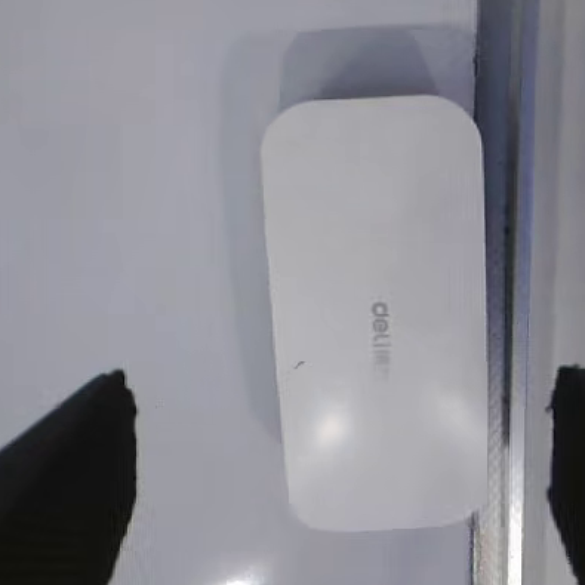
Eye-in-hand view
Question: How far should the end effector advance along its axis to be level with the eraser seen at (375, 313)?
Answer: It's 9.4 cm.

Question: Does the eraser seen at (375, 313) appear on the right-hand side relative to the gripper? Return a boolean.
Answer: True

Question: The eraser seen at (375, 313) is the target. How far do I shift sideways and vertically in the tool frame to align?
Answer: Move the gripper 1.2 cm to the right and 3.1 cm down.

